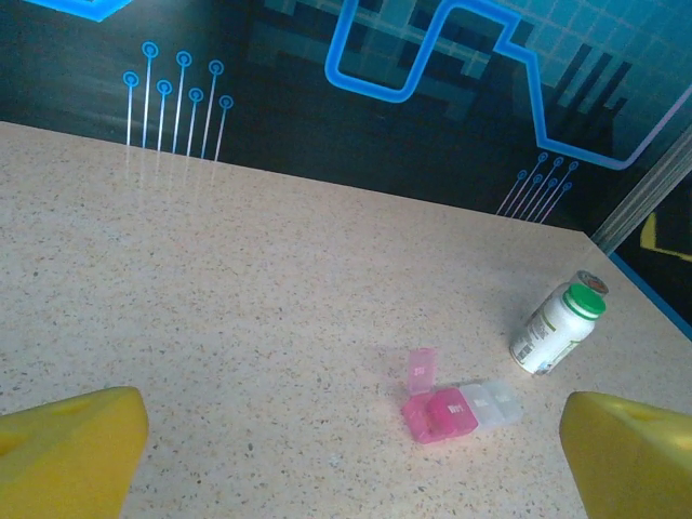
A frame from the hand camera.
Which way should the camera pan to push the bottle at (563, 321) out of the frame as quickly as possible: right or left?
left
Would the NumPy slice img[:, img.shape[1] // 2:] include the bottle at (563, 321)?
yes
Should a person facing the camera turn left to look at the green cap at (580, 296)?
yes
